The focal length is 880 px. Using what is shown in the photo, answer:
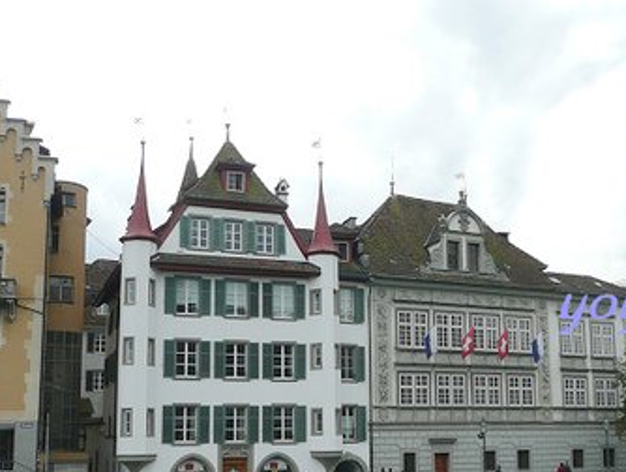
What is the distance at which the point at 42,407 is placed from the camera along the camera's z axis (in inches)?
1799

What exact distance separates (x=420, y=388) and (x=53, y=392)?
2014cm

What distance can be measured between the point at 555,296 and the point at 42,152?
30.7m

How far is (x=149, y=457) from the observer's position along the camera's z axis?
4049cm

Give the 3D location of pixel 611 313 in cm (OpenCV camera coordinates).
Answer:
(1892, 490, 5444)

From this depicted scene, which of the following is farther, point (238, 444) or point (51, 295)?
point (51, 295)

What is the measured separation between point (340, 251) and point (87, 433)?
68.8 ft

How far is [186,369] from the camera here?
140 feet

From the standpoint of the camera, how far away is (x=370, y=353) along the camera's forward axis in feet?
155

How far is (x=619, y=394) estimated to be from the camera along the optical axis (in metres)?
54.0

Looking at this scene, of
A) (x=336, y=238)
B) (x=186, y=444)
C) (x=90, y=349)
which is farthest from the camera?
(x=90, y=349)

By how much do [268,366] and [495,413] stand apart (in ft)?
47.1

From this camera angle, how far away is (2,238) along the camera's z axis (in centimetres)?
4296

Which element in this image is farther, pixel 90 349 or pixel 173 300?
pixel 90 349

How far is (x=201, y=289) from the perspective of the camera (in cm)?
4361

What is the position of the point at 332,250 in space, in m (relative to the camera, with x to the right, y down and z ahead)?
(1.04, 0.75, 45.93)

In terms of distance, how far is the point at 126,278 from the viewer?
4249 cm

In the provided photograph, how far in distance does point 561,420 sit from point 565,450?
1810 millimetres

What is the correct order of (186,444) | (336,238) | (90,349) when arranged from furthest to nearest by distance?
(90,349)
(336,238)
(186,444)

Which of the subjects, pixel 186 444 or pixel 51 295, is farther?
pixel 51 295

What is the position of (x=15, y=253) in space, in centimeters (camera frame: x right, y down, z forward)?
(-1419, 90, 4297)

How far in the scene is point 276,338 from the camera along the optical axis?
1751 inches

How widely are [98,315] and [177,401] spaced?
22669mm
